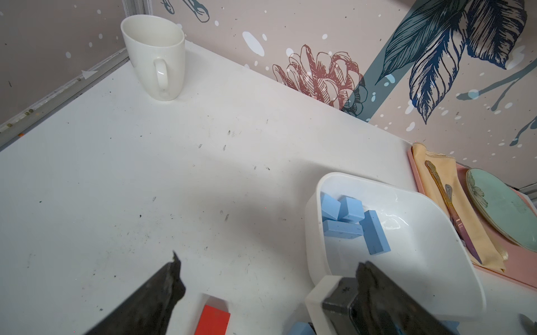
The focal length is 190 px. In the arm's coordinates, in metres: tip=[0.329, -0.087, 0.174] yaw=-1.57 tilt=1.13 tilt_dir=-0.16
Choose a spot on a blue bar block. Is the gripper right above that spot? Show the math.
Blue bar block: at (373, 233)
Spot straight below the gripper: (222, 293)
Gap right in the image ≈ 0.224 m
Gap up in the image ≈ 0.079 m
Image right, in the arm's axes = (cos(yaw), sin(yaw)) = (cos(-1.57), sin(-1.57)) = (0.001, -1.000)
Image up, in the arm's axes = (-sin(yaw), cos(yaw)) = (1.000, 0.001)
Move = gap right · image right + gap up · image up = 0.224 · (0.001, -1.000) + 0.079 · (1.000, 0.001) = (0.079, -0.224) m
Target = tip + move = (0.329, -0.087) + (0.079, -0.224) = (0.408, -0.311) m
Distance to move = √(0.079² + (-0.224)²) = 0.238 m
Lined up (within 0.02 m)? 0.238 ≥ 0.02, so no
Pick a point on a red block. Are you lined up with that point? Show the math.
Red block: at (213, 322)
Spot straight below the gripper: (222, 293)
Gap right in the image ≈ -0.008 m
Gap up in the image ≈ -0.025 m
Image right, in the arm's axes = (cos(yaw), sin(yaw)) = (cos(-1.57), sin(-1.57)) = (0.001, -1.000)
Image up, in the arm's axes = (-sin(yaw), cos(yaw)) = (1.000, 0.001)
Move = gap right · image right + gap up · image up = -0.008 · (0.001, -1.000) + (-0.025) · (1.000, 0.001) = (-0.025, 0.008) m
Target = tip + move = (0.329, -0.087) + (-0.025, 0.008) = (0.304, -0.079) m
Distance to move = √((-0.025)² + 0.008²) = 0.026 m
Lined up (within 0.02 m)? 0.026 ≥ 0.02, so no
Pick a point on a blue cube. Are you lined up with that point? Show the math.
Blue cube: at (331, 205)
Spot straight below the gripper: (222, 293)
Gap right in the image ≈ 0.147 m
Gap up in the image ≈ 0.109 m
Image right, in the arm's axes = (cos(yaw), sin(yaw)) = (cos(-1.57), sin(-1.57)) = (0.001, -1.000)
Image up, in the arm's axes = (-sin(yaw), cos(yaw)) = (1.000, 0.001)
Move = gap right · image right + gap up · image up = 0.147 · (0.001, -1.000) + 0.109 · (1.000, 0.001) = (0.109, -0.147) m
Target = tip + move = (0.329, -0.087) + (0.109, -0.147) = (0.438, -0.234) m
Distance to move = √(0.109² + (-0.147)²) = 0.183 m
Lined up (within 0.02 m)? 0.183 ≥ 0.02, so no
